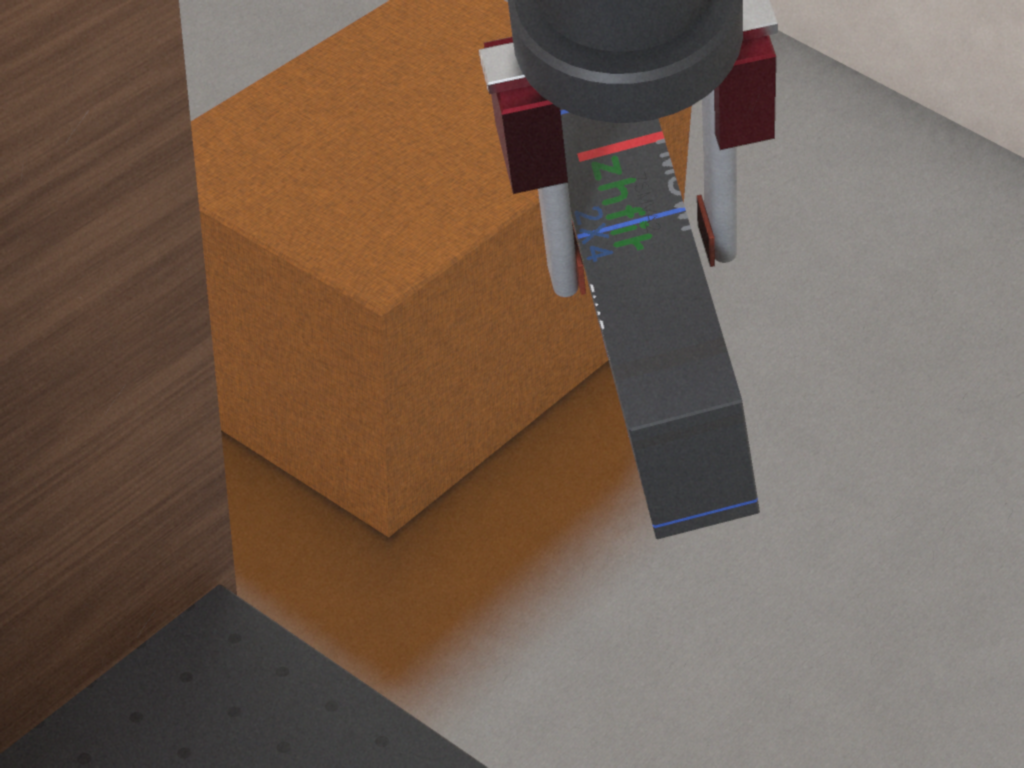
- How far does the camera sit from point (759, 665)? Answer in feet. No need to be exact.
- 8 ft or so.
- Estimate the true distance between point (575, 265) and point (759, 665). Answer in feet. No need to be exact.
- It comes to 5 ft.
- Tell me how far into the scene the box located at (658, 326) sits, measured from the camera. Answer in feet. No need to be exact.
- Roughly 3 ft from the viewpoint.
- Point (575, 265) closer than 4.5 ft to the lens? Answer yes or no.
- Yes
- I'd like to know which is nearer the camera: point (403, 513) or point (835, 34).
- The closer one is point (403, 513).
- Using depth, how far is point (78, 232) from the box located at (658, 326)? Answer in feet. No need to be exact.
- I get 1 ft.
